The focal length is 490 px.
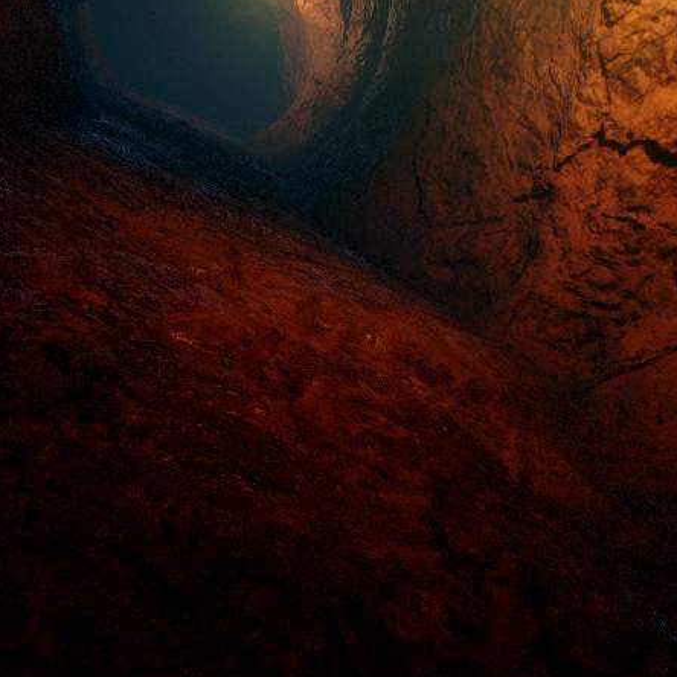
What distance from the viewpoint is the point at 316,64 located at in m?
12.9

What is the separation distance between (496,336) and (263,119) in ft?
51.2

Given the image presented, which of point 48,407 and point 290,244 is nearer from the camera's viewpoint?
point 48,407

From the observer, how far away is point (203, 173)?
22.9ft

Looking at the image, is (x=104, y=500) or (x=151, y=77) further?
(x=151, y=77)

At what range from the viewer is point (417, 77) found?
27.7 ft

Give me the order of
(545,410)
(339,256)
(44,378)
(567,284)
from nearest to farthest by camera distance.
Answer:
1. (44,378)
2. (545,410)
3. (567,284)
4. (339,256)

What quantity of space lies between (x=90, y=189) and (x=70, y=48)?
586 cm

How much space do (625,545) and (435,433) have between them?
1.07 metres

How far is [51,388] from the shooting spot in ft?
5.42

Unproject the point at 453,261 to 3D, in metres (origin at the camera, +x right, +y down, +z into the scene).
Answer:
(1.44, -0.96, 5.97)

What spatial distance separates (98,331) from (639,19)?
196 inches

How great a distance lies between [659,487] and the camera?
2.93 metres

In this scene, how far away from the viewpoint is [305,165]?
33.2ft

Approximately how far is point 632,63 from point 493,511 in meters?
4.35

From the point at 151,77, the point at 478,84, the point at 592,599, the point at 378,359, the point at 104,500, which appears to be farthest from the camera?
the point at 151,77

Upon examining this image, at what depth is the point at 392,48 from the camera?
30.2ft

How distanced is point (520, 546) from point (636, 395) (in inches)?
87.6

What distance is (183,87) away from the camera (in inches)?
666

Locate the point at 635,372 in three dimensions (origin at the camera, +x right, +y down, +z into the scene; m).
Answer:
(2.34, 0.27, 3.73)

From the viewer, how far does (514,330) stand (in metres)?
4.86

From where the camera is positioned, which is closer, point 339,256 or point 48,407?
point 48,407

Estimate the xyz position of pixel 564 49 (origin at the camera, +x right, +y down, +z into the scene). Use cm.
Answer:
(245, -312, 507)
